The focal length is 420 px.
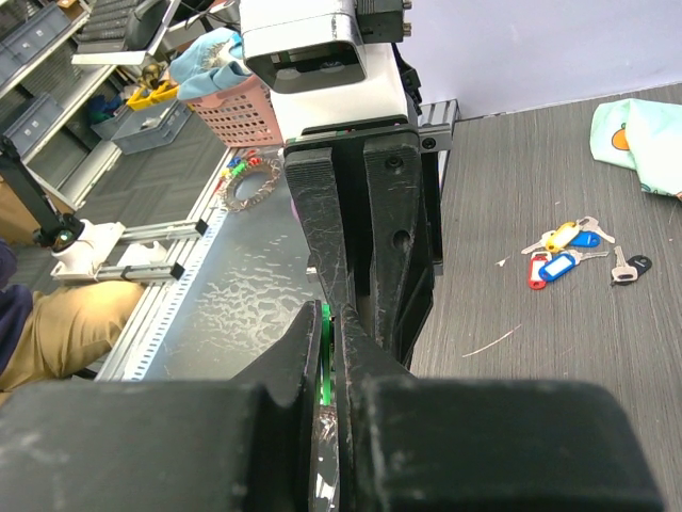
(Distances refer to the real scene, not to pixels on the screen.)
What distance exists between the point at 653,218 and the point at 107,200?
3.47 meters

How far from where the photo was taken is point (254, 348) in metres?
0.66

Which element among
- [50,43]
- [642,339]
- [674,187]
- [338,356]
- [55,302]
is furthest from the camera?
[50,43]

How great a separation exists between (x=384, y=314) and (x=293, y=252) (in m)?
0.57

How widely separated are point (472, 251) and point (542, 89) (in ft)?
1.22

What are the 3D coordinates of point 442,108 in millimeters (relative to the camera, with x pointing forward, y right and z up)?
(818, 211, 299)

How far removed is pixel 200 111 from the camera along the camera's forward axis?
975 millimetres

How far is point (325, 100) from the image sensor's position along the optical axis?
0.18 meters

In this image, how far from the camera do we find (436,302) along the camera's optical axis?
0.57m

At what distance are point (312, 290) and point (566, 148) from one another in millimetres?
448

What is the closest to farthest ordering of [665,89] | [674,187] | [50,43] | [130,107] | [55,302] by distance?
[674,187] → [665,89] → [55,302] → [50,43] → [130,107]

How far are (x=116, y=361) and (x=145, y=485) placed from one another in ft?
2.83

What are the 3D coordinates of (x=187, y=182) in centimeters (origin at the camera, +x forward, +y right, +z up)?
(279.9, -99.4, 52.1)

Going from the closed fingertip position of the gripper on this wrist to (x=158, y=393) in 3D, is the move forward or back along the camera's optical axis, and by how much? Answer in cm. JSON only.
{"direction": "back", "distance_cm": 11.5}

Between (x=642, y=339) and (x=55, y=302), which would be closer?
(x=642, y=339)

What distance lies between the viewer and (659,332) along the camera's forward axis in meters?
0.44

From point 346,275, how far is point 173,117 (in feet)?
11.96

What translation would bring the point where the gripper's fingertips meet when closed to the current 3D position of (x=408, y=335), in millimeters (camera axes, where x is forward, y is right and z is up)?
(60, 39, -19)

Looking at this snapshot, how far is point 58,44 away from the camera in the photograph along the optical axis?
10.419 feet

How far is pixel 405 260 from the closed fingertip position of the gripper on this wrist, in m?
0.05

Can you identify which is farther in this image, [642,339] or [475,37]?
[475,37]

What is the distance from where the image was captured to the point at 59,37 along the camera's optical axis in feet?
10.45

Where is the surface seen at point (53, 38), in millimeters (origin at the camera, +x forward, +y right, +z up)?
(3155, -2144, 1688)

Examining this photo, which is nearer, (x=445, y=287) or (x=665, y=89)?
(x=445, y=287)

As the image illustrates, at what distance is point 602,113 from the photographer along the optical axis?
0.63 metres

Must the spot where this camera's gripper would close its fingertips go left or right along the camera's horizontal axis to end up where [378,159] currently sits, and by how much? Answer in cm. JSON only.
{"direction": "right", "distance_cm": 2.0}

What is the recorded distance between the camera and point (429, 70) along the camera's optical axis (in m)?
0.79
